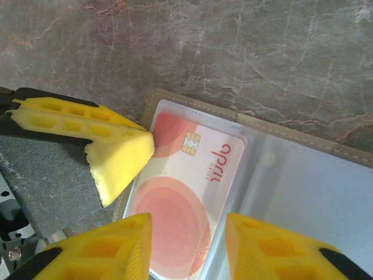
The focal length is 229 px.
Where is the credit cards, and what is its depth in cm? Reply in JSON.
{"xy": [192, 175], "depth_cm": 11.9}
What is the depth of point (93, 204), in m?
0.11
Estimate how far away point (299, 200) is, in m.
0.09
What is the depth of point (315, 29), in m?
0.10
